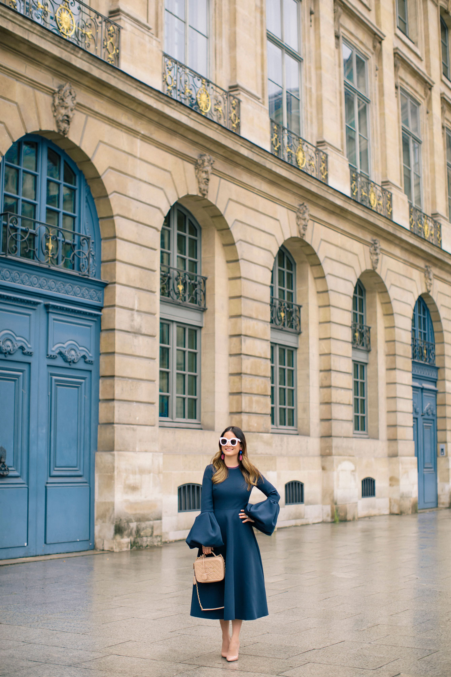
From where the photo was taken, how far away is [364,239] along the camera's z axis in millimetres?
20703

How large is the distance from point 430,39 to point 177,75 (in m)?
15.1

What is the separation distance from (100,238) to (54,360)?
228 cm

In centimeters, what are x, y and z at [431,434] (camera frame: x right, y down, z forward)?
(658, 306, 2508)

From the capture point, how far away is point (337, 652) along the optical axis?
5977 millimetres

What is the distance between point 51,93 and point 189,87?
4.03 m

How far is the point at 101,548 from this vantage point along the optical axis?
1220 centimetres

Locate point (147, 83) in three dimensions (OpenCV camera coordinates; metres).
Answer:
(-1.36, -4.44, 13.70)

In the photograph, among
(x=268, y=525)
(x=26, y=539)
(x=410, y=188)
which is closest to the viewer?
(x=268, y=525)

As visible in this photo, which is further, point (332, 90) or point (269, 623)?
point (332, 90)

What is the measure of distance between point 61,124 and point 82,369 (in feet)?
12.4

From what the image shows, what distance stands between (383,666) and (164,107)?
10563mm

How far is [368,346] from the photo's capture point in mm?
21719

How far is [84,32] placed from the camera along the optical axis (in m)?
12.7

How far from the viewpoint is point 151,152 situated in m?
13.8

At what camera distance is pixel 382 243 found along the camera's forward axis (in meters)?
21.8

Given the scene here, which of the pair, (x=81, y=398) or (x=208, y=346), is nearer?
(x=81, y=398)

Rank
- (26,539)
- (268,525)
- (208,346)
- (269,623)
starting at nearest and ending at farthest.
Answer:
(268,525)
(269,623)
(26,539)
(208,346)

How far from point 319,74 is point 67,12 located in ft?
29.1

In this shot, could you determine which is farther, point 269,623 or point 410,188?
point 410,188

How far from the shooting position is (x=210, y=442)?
15.1 metres

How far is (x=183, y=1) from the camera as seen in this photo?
613 inches

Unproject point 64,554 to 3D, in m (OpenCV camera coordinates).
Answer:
(-2.38, 3.20, 11.66)
